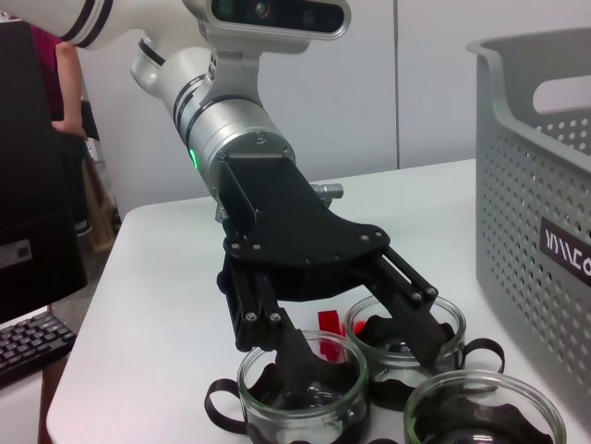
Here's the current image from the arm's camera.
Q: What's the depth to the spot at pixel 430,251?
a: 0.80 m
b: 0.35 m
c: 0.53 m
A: c
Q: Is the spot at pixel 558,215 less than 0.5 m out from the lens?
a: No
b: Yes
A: b
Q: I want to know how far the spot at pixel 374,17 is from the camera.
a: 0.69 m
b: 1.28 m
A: a
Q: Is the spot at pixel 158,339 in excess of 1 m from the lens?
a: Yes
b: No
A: b
